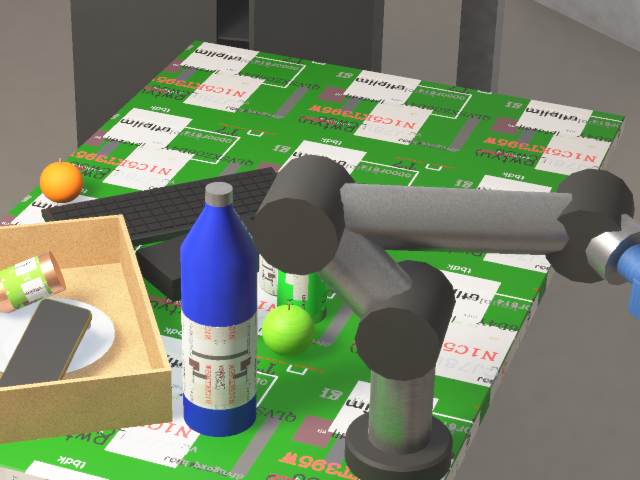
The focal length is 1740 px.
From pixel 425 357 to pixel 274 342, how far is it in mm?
338

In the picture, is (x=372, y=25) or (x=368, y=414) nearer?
(x=368, y=414)

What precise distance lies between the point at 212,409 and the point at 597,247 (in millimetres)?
485

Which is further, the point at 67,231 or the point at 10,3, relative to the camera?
the point at 10,3

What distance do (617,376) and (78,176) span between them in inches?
66.17

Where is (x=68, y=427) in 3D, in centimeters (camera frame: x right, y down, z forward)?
(-29.6, 22.1, 204.7)

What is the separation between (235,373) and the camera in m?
2.017

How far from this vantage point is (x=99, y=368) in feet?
7.116

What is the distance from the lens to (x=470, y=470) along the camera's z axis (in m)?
3.508

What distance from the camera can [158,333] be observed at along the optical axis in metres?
2.110

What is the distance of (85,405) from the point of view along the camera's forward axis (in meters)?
2.038

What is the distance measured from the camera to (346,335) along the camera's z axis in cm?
225.3

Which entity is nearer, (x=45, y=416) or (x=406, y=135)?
(x=45, y=416)

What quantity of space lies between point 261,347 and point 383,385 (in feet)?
1.045

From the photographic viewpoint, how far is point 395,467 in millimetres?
1960

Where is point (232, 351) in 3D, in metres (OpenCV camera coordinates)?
(-0.101, 0.128, 2.000)

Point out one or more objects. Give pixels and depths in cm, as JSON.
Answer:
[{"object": "phone", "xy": [47, 344], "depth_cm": 213.1}]

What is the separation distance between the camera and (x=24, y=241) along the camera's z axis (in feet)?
7.664
